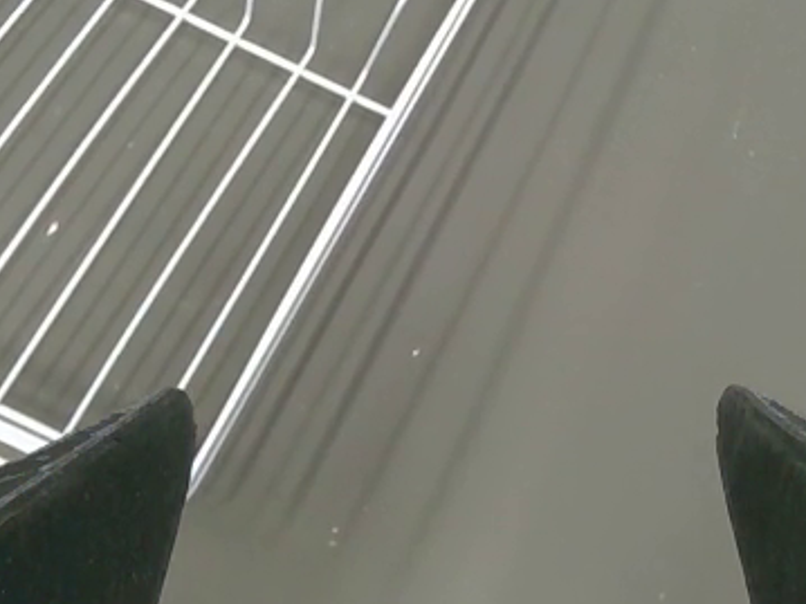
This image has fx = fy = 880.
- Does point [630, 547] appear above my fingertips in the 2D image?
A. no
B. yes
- A. no
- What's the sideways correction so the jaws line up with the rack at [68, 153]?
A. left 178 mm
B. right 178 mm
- A. left 178 mm
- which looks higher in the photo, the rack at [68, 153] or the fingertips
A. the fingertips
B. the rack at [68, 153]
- B. the rack at [68, 153]
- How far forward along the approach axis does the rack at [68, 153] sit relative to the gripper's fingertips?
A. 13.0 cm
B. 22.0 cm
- B. 22.0 cm
